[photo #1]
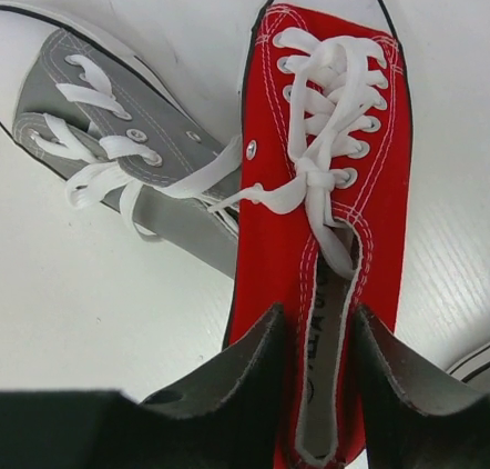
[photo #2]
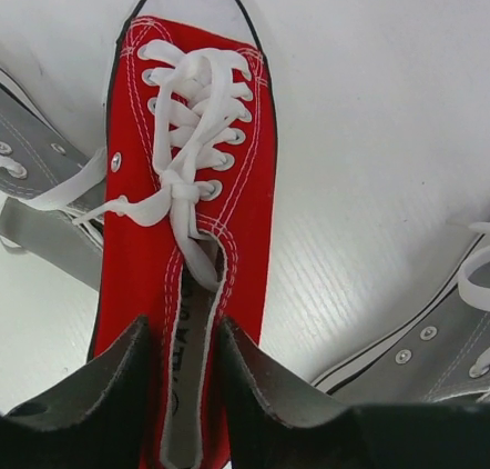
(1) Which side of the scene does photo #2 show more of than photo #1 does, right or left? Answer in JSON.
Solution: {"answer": "right"}
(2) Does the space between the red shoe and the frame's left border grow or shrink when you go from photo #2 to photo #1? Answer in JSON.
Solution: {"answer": "grow"}
